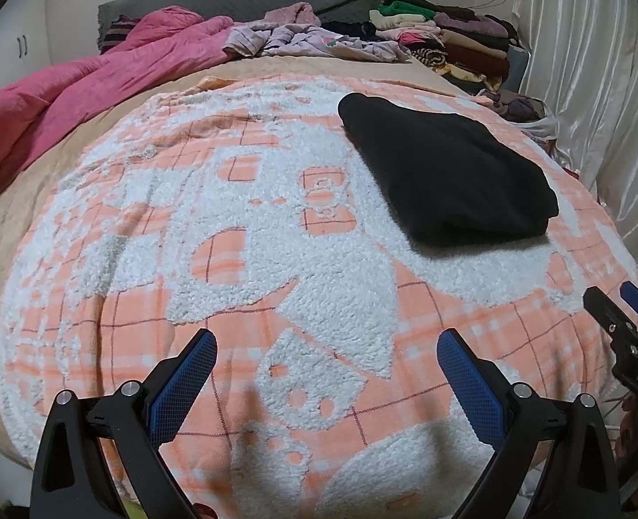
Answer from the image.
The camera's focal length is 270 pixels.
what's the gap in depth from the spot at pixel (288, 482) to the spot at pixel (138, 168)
About 6.1 inches

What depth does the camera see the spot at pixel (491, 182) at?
About 8.5 inches

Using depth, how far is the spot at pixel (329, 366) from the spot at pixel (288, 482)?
About 3.1 inches

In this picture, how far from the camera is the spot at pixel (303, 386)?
About 5.9 inches

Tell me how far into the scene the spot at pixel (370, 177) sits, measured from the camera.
About 11.1 inches

